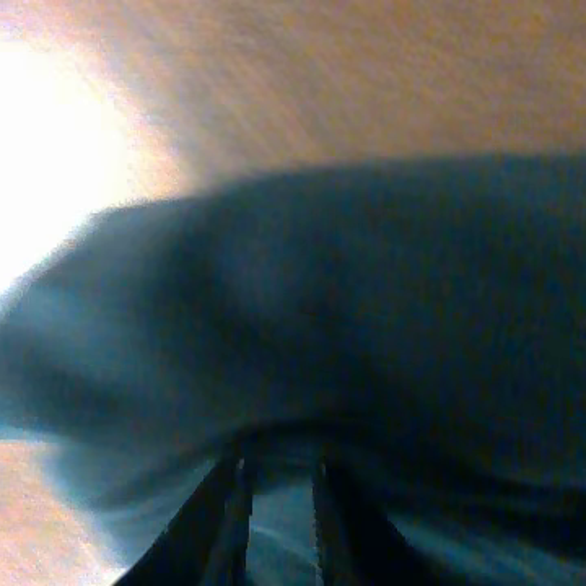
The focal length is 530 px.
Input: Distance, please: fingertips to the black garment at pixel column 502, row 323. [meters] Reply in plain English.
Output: 0.076 meters away.
